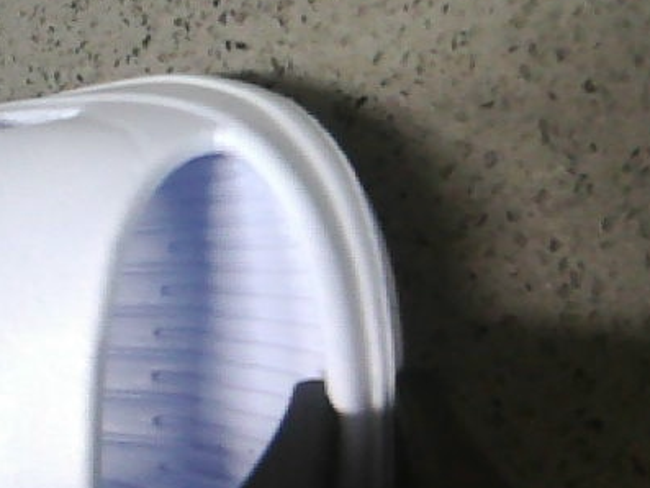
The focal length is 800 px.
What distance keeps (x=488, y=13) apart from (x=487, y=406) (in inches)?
2.89

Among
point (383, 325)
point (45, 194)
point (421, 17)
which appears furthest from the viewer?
point (421, 17)

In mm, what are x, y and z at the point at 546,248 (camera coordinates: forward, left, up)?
(141, -39, -1)

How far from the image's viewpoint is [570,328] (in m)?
0.138

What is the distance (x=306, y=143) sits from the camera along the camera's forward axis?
0.128m

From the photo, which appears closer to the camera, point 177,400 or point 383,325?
point 383,325

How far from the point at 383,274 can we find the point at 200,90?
2.49 inches

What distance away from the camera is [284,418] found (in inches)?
3.97

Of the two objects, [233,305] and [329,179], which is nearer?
[329,179]

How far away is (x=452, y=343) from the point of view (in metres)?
0.148

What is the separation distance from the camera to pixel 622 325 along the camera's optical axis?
0.134m

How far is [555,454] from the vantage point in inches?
5.42

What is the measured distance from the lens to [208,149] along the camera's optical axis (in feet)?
0.431

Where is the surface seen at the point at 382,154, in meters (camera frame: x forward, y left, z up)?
(0.159, -0.011, 0.018)

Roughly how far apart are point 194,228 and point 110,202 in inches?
0.79

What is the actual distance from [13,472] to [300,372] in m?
0.045

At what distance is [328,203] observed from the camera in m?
0.119

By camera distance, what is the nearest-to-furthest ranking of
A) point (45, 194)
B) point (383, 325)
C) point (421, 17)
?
point (383, 325) < point (45, 194) < point (421, 17)

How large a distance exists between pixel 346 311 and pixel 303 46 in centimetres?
8.0

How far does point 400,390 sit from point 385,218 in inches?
2.21

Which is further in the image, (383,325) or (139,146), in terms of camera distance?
(139,146)

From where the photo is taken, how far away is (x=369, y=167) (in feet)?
0.525

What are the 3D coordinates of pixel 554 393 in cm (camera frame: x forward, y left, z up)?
(13.9, -4.0, -2.6)
